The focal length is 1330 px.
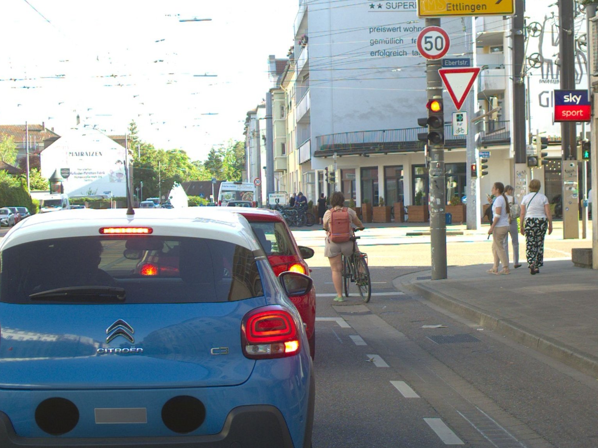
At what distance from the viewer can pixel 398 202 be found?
72.2 metres

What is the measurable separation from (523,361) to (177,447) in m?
7.33

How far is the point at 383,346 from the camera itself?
566 inches

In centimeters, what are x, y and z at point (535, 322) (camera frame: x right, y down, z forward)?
(262, 109, 1473)

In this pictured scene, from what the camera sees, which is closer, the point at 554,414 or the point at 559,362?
the point at 554,414

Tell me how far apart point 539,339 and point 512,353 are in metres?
0.48

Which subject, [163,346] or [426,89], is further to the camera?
[426,89]

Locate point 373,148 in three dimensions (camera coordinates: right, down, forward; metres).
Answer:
(3.85, -3.91, 68.94)

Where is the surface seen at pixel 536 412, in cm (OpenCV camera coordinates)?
(173, 136, 966)

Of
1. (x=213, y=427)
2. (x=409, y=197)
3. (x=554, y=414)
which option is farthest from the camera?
(x=409, y=197)

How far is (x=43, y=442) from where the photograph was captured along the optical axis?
553 cm

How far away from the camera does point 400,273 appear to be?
26.3 meters

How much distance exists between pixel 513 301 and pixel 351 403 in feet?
25.7

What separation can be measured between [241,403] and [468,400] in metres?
5.13

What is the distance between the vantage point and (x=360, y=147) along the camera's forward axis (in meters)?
73.8

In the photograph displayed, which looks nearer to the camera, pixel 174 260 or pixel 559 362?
pixel 174 260

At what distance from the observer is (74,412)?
5.53 metres

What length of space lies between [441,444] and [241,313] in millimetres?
3063

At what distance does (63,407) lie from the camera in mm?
5537

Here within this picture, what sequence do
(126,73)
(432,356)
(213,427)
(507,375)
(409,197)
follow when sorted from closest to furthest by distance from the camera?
(213,427), (507,375), (432,356), (126,73), (409,197)

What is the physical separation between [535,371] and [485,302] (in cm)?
619

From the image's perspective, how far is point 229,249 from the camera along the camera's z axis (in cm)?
605

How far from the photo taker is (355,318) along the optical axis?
704 inches
